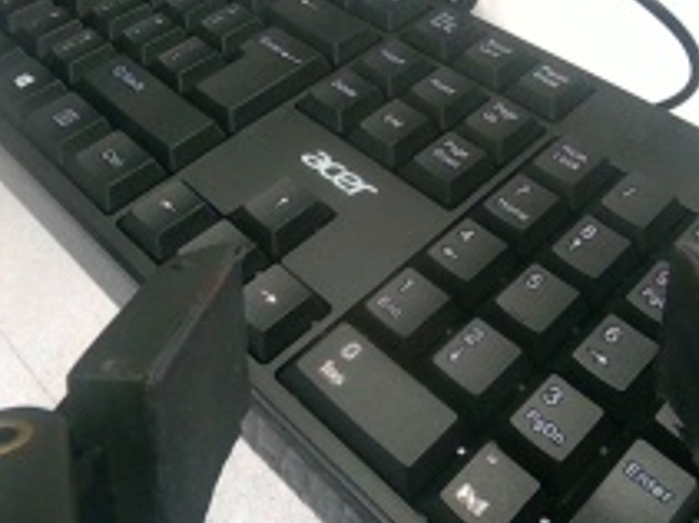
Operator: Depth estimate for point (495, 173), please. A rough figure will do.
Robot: ~18 centimetres.
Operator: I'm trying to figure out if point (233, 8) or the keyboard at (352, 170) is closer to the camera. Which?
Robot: The keyboard at (352, 170).
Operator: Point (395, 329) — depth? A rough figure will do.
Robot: ~15 centimetres.
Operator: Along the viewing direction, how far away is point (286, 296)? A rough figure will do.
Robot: ~16 centimetres.
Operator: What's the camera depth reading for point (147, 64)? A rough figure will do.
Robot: ~22 centimetres.
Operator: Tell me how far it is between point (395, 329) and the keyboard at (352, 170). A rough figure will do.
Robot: ~5 centimetres.
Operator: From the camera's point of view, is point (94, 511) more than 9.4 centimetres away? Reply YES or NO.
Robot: NO.
